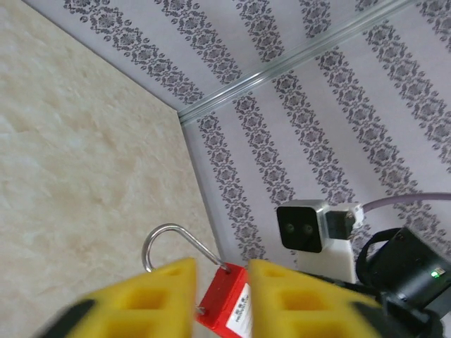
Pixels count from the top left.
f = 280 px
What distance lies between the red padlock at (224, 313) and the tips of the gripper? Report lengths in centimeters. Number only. 8
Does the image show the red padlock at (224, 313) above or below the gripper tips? below
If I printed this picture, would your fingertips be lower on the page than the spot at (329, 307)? no
